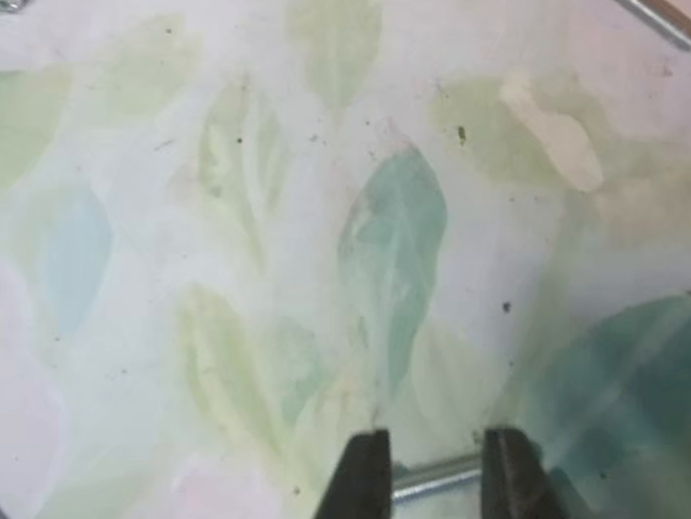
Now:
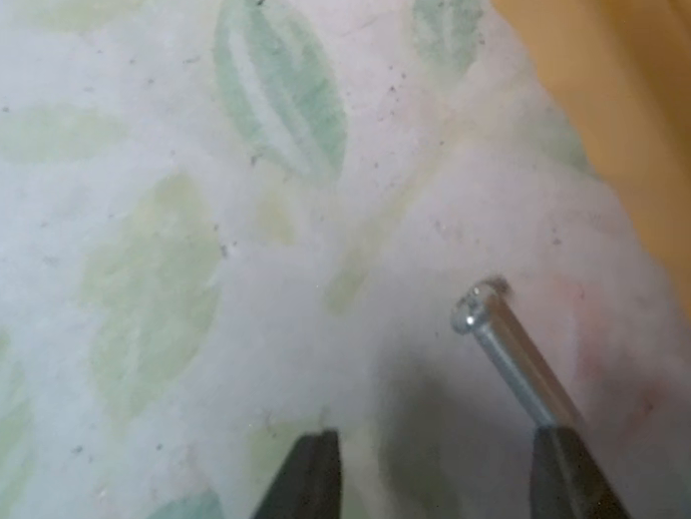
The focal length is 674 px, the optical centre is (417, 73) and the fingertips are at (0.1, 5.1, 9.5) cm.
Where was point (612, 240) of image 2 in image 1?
out of view
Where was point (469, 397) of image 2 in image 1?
[589, 29]
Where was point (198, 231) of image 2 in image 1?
out of view
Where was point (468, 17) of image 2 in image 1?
out of view
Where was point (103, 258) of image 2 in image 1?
[296, 6]
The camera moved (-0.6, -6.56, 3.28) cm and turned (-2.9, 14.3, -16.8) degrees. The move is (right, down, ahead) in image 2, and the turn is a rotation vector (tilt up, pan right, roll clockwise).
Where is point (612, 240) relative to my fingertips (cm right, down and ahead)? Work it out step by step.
Match in image 1: out of view, so can't triangulate
Depth ≈ 12.9 cm
Right of the camera ≈ 3.7 cm
Down from the camera ≈ 3.0 cm
Offset = (right, down, depth) − fingertips = (3.7, 3.0, 12.9) − (0.1, 5.1, 9.5) = (3.6, -2.1, 3.4) cm
Between the fingers? no
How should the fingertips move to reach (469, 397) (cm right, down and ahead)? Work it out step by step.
Match in image 1: (589, 29)
Lens distortion: small
With the camera's turn undone = (589, 29) rotated by (2.9, -14.3, 16.8) degrees = (430, 23)
Parallax in y = 23 − 397 = -374 px
Pixels from centre = 23 − 73 = -50 px
Depth = (focal length × move down − pixels from centre × move ahead) ÷ parallax = (674 × (-6.56) − (-50) × 3.28) ÷ (-374) = (-4421.44 − (-164)) ÷ (-374) = -4257.44 ÷ (-374) = 11.4 cm
Right of the camera ≈ 0.9 cm
Down from the camera ≈ 5.1 cm
Offset = (right, down, depth) − fingertips = (0.9, 5.1, 11.4) − (0.1, 5.1, 9.5) = (0.8, 0.0, 1.9) cm
Between the fingers? no
